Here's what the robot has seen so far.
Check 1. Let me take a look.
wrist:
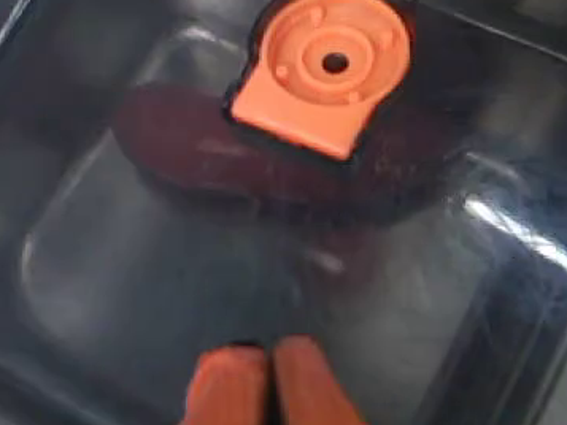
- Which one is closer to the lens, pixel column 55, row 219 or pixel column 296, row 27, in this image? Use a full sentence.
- From the camera's viewpoint, the closer of pixel column 55, row 219 and pixel column 296, row 27 is pixel column 296, row 27.
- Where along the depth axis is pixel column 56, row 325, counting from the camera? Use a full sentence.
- The distance between the lens and pixel column 56, row 325 is 211 millimeters.
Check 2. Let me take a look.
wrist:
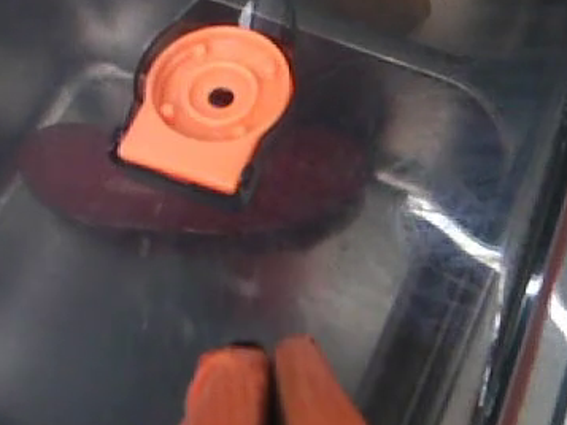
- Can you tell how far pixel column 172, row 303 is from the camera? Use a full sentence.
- The distance between the lens and pixel column 172, row 303 is 210 millimeters.
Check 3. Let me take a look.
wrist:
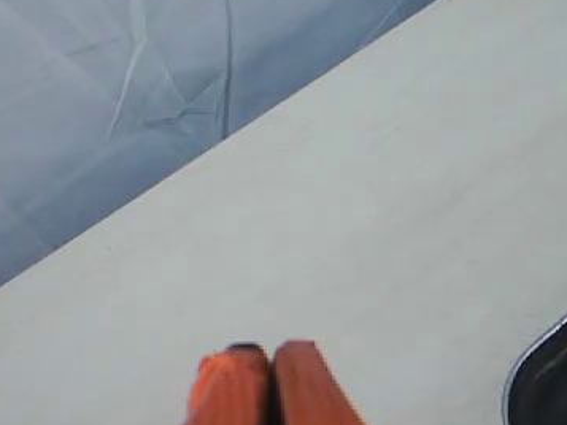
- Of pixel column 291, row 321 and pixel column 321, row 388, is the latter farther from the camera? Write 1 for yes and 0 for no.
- 0
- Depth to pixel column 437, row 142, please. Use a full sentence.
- Pixel column 437, row 142 has a depth from the camera of 514 millimeters.
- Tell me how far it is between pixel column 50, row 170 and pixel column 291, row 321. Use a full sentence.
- The real-world distance between pixel column 50, row 170 and pixel column 291, row 321 is approximately 257 millimeters.
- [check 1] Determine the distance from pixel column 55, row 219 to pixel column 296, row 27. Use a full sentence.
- Pixel column 55, row 219 and pixel column 296, row 27 sit about 97 millimeters from each other.
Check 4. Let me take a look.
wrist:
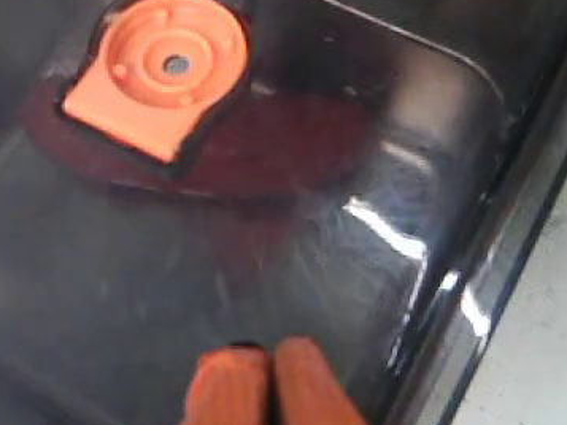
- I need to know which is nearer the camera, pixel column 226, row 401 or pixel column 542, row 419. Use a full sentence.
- Of pixel column 226, row 401 and pixel column 542, row 419, the lower depth value goes to pixel column 226, row 401.
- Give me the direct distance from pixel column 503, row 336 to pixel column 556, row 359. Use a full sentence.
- The 3D distance between pixel column 503, row 336 and pixel column 556, row 359 comes to 14 millimeters.
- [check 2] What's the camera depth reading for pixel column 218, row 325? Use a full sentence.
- The distance between the lens and pixel column 218, row 325 is 208 millimeters.
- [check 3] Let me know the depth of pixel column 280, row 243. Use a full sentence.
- Judging by eye, pixel column 280, row 243 is 503 millimeters from the camera.
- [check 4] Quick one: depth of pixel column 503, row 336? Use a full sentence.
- Relative to the camera, pixel column 503, row 336 sits at a depth of 204 millimeters.
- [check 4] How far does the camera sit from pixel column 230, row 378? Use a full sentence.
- The distance from the camera to pixel column 230, row 378 is 103 millimeters.
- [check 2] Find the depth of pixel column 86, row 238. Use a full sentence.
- Along the camera's viewing axis, pixel column 86, row 238 is 216 millimeters out.
